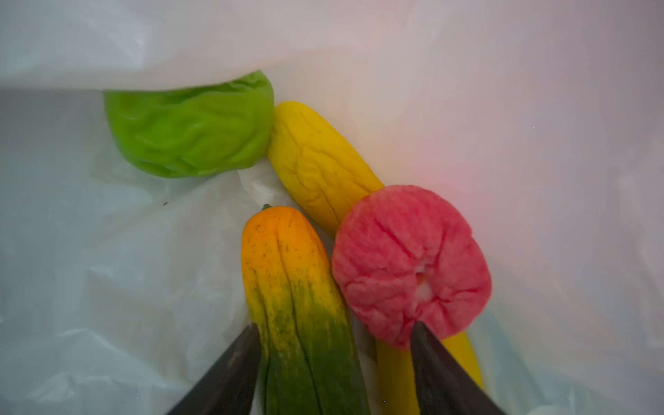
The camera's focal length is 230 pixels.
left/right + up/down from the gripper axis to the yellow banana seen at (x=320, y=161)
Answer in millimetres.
left by 6 mm / up by 44 mm
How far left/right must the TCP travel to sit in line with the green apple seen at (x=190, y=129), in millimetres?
left by 63 mm
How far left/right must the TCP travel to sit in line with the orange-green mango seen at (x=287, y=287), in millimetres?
left by 20 mm
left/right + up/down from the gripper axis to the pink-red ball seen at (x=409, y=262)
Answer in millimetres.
right by 30 mm / up by 28 mm
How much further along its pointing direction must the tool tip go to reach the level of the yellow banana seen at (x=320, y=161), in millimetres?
75 mm
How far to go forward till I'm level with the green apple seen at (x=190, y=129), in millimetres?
46 mm
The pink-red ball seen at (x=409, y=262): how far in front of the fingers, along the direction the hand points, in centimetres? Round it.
1 cm
